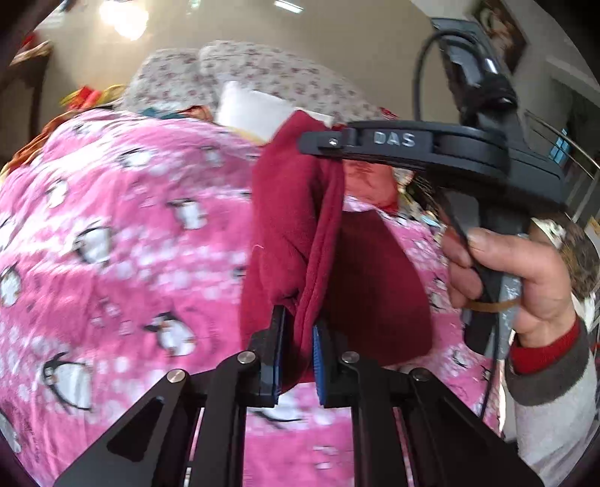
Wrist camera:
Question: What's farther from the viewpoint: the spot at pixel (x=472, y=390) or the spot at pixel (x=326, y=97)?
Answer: the spot at pixel (x=326, y=97)

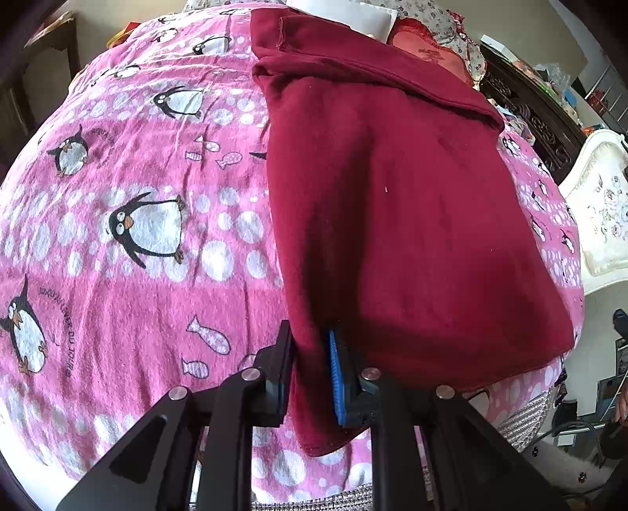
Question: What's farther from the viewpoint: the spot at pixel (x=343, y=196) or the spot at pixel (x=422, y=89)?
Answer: the spot at pixel (x=422, y=89)

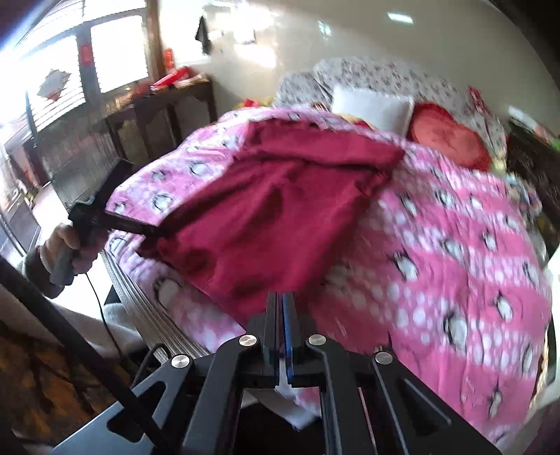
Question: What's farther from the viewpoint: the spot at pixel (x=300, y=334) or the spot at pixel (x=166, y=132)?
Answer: the spot at pixel (x=166, y=132)

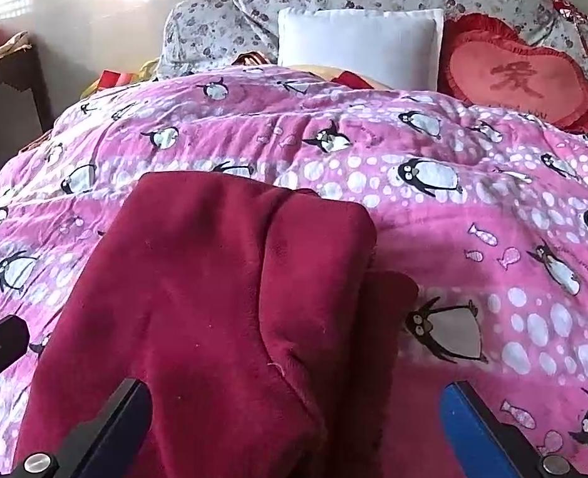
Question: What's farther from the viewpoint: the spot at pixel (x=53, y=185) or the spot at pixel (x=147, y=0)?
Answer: the spot at pixel (x=147, y=0)

